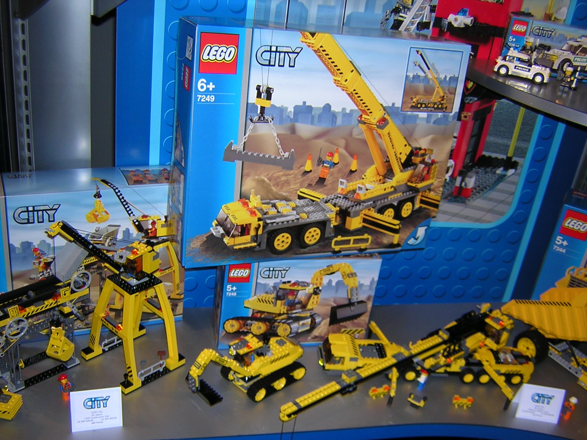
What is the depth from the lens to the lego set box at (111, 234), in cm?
110.5
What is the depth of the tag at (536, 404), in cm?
108.1
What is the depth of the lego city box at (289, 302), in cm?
117.0
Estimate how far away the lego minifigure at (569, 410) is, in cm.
108.7
